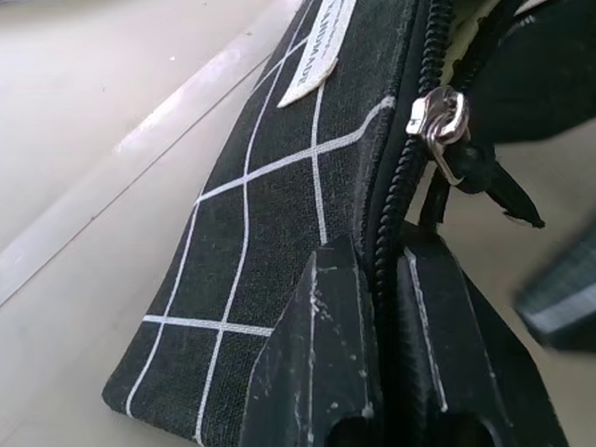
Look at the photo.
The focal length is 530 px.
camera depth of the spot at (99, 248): 190 mm
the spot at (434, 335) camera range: 63 mm
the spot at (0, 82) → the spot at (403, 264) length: 236 mm
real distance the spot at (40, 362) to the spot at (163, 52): 143 mm
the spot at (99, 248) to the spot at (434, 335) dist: 154 mm
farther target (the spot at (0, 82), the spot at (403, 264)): The spot at (0, 82)
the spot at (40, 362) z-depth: 170 mm
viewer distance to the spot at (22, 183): 210 mm
